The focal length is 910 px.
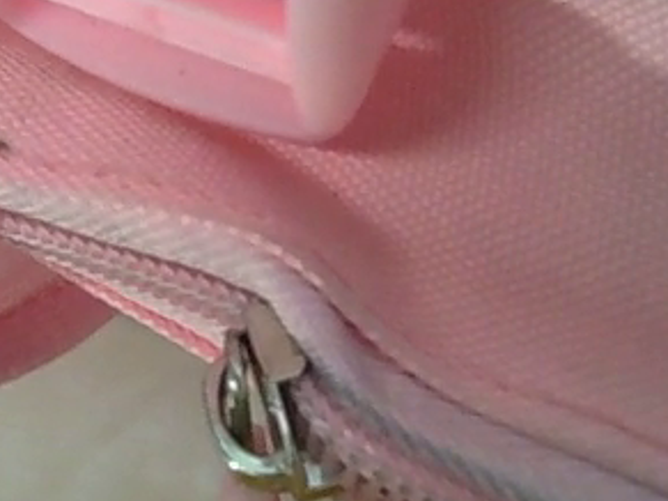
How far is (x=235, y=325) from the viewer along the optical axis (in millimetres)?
68

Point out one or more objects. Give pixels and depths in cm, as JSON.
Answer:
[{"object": "pink plastic buckle", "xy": [143, 1], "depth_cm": 5.8}, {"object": "metal slider", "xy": [265, 426], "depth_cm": 6.7}]

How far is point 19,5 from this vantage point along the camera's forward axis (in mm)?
63

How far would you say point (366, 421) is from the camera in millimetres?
65

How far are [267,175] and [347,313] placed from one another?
1.1cm

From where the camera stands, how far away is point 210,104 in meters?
0.06

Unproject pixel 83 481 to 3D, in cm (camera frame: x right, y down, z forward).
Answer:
(-3.6, 3.3, 12.8)

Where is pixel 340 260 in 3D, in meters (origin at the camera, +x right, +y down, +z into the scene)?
(0.000, 0.001, 0.064)

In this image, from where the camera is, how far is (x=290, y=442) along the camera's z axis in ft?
0.22

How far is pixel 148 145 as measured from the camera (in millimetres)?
64

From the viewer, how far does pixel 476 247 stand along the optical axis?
6.4 centimetres

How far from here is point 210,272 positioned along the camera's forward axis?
6.4 centimetres
